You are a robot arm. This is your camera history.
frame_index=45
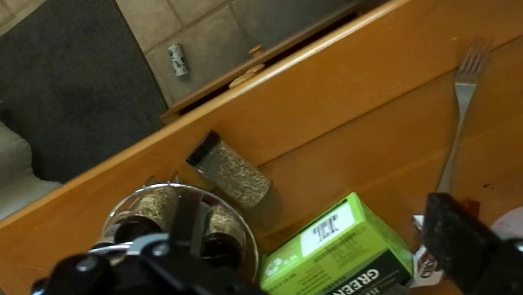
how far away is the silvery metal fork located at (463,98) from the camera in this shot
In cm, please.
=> 44.5 cm
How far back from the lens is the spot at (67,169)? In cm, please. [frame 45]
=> 147.1 cm
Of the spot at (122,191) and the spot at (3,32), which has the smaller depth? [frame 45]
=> the spot at (122,191)
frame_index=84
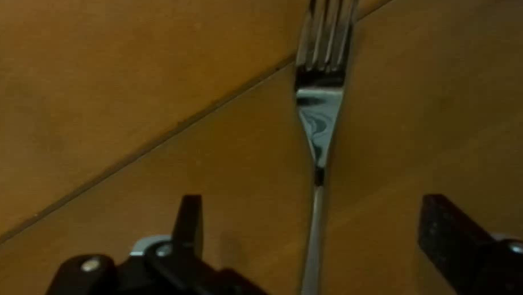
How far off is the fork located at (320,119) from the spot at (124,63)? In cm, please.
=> 8.7 cm
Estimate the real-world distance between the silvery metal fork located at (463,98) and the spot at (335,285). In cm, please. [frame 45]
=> 23.4 cm
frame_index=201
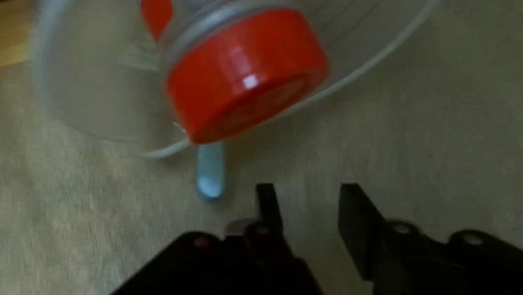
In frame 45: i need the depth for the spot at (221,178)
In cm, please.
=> 44.7 cm
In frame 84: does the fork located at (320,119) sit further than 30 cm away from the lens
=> no
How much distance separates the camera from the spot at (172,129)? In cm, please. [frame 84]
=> 18.3 cm
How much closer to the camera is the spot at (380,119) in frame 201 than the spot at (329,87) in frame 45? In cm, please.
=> 20.9 cm
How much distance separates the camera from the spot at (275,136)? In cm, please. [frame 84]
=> 18.9 cm
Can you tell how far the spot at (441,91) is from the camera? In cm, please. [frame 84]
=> 19.6 cm
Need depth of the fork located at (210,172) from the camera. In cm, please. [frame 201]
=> 22.1 cm
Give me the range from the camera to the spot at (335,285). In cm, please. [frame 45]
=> 44.4 cm
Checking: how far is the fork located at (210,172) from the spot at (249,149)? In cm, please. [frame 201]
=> 2.5 cm
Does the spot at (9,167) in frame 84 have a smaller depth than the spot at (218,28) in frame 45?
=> yes
